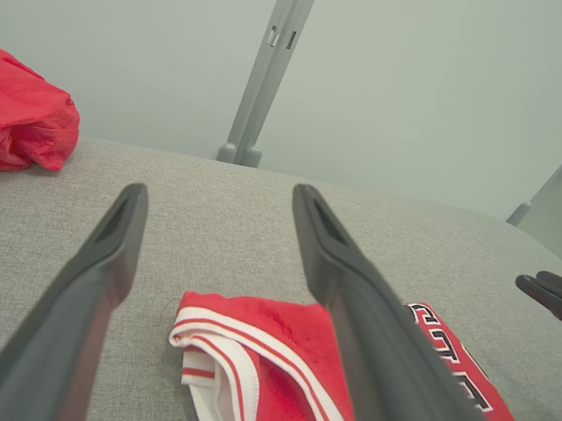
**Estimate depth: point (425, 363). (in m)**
around 0.070 m

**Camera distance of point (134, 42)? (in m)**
around 0.593 m

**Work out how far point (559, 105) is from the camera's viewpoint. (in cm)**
around 100.3 cm

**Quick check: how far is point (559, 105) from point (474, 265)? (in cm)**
around 76.7 cm

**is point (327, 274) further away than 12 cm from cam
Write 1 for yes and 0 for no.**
0

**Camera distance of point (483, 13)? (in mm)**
around 765 mm

